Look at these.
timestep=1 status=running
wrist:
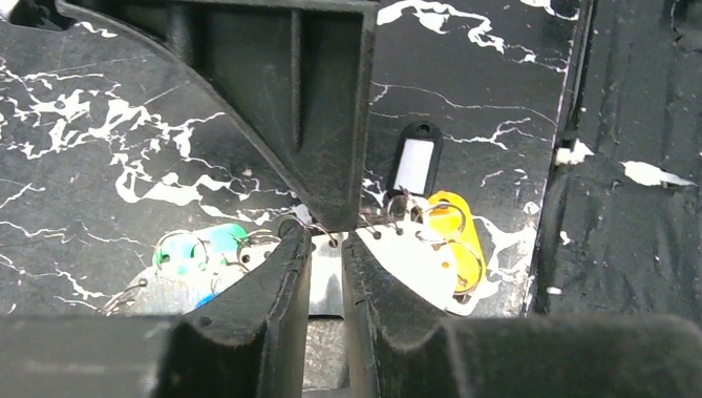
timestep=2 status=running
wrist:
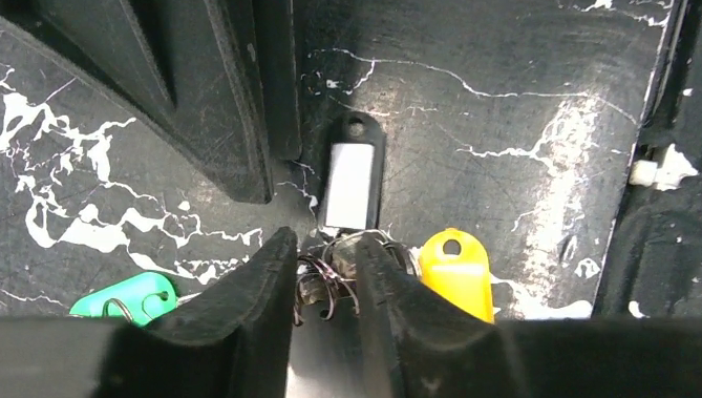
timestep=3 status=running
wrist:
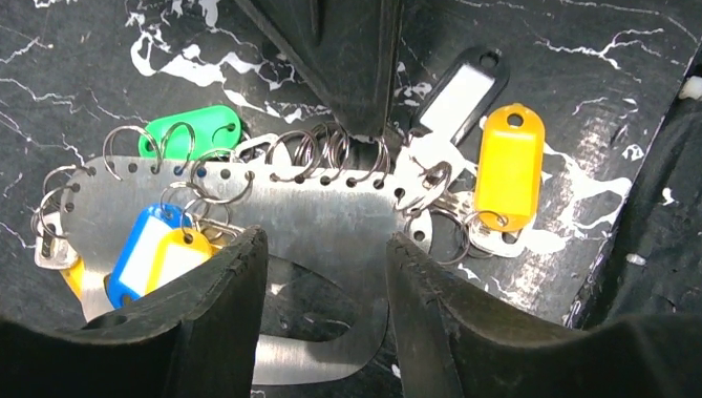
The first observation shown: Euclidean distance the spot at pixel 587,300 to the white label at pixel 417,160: 98 mm
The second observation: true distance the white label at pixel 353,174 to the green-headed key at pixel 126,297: 99 mm
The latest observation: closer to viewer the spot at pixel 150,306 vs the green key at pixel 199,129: the spot at pixel 150,306
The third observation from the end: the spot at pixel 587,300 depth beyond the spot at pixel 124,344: 169 mm
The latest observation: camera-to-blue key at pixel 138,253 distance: 171 mm
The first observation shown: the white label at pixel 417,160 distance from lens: 231 mm
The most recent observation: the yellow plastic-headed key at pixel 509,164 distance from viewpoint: 169 mm
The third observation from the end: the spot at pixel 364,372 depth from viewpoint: 68 mm
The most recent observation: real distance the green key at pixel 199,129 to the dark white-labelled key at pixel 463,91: 110 mm
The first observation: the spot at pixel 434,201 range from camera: 221 mm
